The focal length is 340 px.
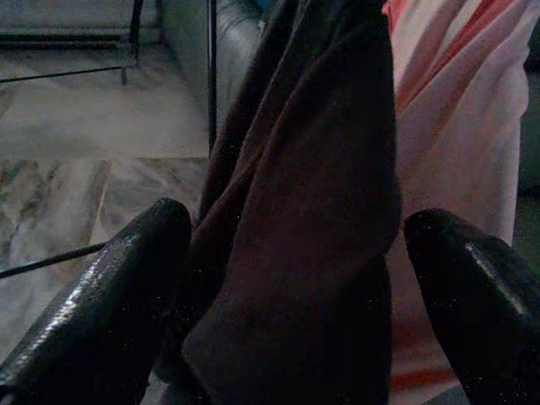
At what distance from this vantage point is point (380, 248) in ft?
0.28

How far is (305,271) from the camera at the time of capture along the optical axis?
89 mm

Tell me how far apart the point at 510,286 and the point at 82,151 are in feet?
3.52

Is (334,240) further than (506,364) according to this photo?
Yes

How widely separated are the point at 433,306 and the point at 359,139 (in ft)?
0.15

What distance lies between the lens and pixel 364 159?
8.6 centimetres

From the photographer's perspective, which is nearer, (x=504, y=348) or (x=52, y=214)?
(x=504, y=348)

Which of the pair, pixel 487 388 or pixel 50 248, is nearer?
pixel 487 388

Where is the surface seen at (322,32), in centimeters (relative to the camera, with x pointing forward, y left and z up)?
(8.9, -1.4, 4.4)

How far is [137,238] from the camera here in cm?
7.3

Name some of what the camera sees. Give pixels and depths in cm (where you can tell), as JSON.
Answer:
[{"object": "pink striped garment", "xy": [456, 151]}, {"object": "dark maroon cloth", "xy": [295, 211], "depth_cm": 9.3}]

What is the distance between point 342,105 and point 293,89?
17 millimetres

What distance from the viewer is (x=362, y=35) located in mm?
85

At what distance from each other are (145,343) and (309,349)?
0.04m

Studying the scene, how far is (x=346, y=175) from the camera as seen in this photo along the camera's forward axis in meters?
0.09

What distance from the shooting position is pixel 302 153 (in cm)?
9.3

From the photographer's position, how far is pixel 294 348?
86mm

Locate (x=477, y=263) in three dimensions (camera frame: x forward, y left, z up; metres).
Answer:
(0.071, -0.043, -0.013)
